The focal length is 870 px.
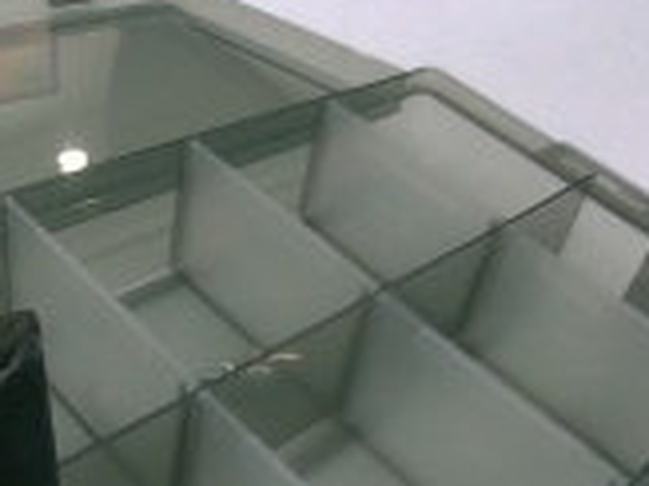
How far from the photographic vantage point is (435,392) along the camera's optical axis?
0.179 m

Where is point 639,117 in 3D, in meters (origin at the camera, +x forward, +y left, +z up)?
(0.374, -0.137, 0.054)

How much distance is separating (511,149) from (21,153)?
145 millimetres

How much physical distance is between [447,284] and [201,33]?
174mm

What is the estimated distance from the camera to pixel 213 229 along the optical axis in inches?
8.52

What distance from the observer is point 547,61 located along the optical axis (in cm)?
39.7

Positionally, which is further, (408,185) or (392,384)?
(408,185)

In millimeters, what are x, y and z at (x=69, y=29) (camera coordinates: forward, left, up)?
(316, 90, 76)

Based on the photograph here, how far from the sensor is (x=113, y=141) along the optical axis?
273mm

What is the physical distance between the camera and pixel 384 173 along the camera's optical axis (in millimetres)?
236

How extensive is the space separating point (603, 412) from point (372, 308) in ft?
0.230

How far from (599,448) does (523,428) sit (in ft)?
0.197

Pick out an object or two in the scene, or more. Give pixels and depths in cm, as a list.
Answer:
- box [312,392]: 18.7 cm

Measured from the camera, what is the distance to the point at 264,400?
0.172 m

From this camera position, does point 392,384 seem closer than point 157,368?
No

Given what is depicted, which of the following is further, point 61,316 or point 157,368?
point 61,316

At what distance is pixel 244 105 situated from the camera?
0.305 metres

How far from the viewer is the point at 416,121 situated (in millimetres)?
279
